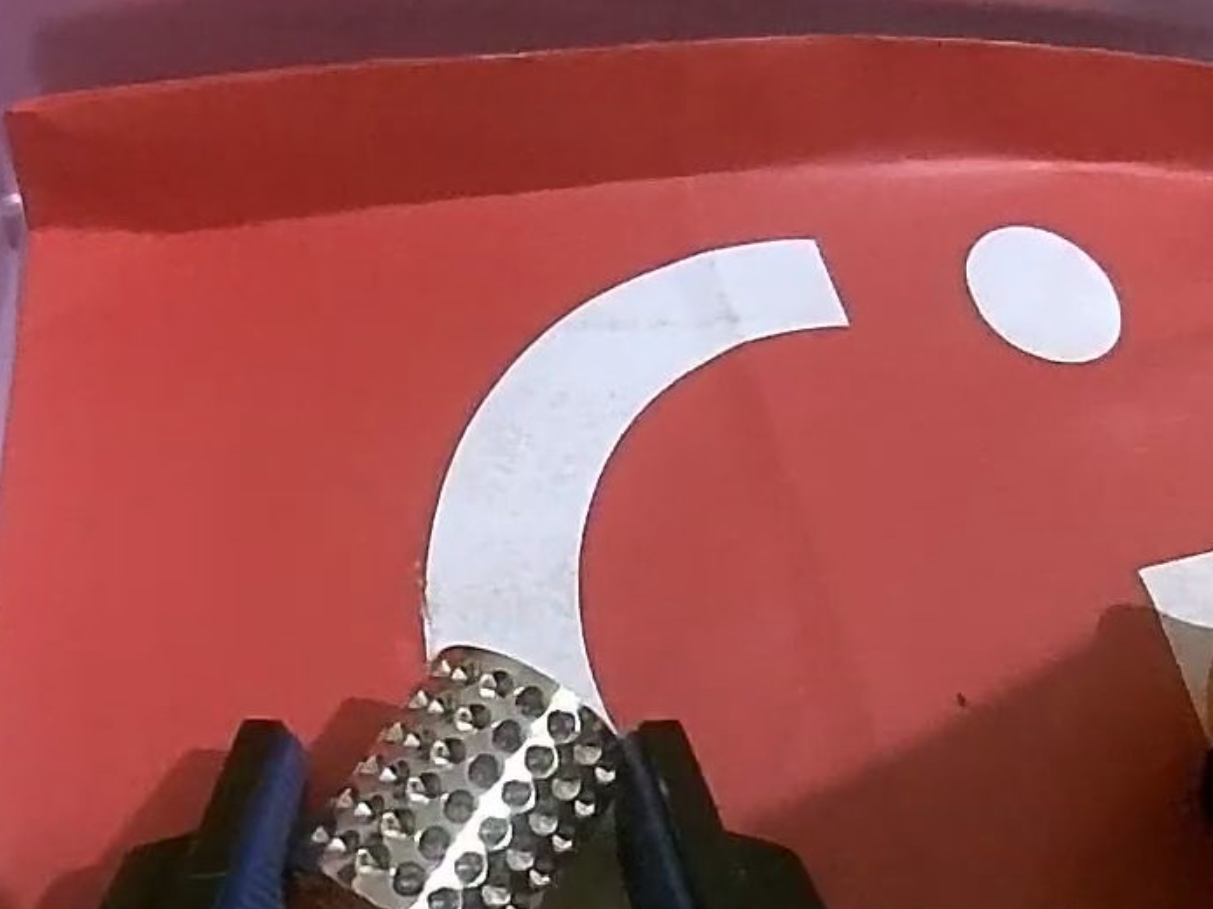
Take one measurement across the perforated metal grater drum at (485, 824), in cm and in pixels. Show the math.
Real size: about 2.3 cm
Edge pixels: (374, 744), (558, 878)
Size in the image = sqrt((558 - 374)^2 + (878 - 744)^2) = 228 px
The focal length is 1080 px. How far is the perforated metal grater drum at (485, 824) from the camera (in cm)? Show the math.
Depth = focal length * real size / size in the image = 1080 * 2.3 / 228 = 10.9 cm
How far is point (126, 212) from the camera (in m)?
0.177
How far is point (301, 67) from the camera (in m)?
0.175
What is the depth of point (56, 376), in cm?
16.2
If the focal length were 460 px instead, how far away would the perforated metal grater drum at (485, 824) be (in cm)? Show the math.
Depth = focal length * real size / size in the image = 460 * 2.3 / 228 = 4.6 cm
